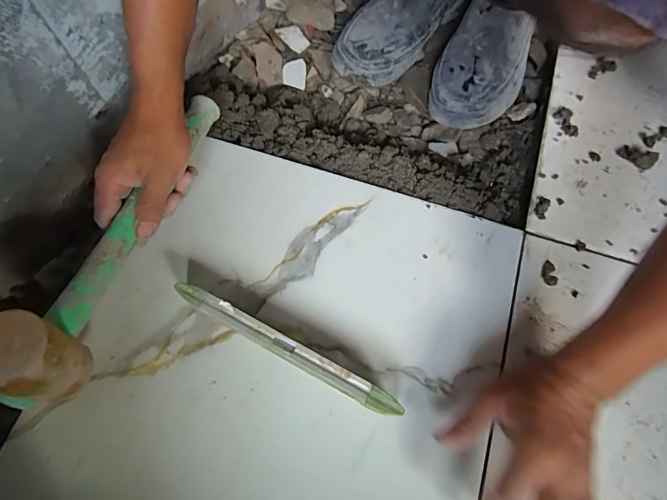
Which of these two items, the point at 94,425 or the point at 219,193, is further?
the point at 219,193

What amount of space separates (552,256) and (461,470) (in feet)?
0.74

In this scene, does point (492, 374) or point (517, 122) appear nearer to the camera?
point (492, 374)

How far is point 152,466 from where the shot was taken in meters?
0.35

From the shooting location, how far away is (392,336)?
0.39 m

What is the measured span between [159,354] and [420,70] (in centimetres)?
48.6

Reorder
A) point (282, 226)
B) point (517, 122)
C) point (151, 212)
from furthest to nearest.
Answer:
point (517, 122)
point (282, 226)
point (151, 212)

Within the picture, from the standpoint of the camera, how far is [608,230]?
0.44m

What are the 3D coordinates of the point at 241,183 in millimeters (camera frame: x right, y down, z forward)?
(-102, -74, 449)

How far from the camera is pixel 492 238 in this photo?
1.417 feet

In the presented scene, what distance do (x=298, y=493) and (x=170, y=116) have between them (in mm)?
334

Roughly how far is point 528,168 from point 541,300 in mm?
162

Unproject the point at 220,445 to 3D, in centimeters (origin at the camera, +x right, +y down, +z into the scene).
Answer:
(-9.8, 16.8, 35.6)

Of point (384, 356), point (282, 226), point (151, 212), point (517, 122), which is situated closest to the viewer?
point (151, 212)

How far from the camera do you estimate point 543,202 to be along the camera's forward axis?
1.463 ft

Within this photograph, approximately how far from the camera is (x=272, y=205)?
44.0cm

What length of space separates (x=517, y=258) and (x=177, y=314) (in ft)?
1.13

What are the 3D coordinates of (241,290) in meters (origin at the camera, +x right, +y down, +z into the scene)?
(-0.092, 0.039, 0.403)

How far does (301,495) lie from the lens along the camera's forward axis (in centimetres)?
34.6

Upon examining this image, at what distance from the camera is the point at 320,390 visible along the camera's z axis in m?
0.37

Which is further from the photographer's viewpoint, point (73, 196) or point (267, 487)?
point (73, 196)

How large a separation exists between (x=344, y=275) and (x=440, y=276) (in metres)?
0.10

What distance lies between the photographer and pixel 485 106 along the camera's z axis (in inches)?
19.44
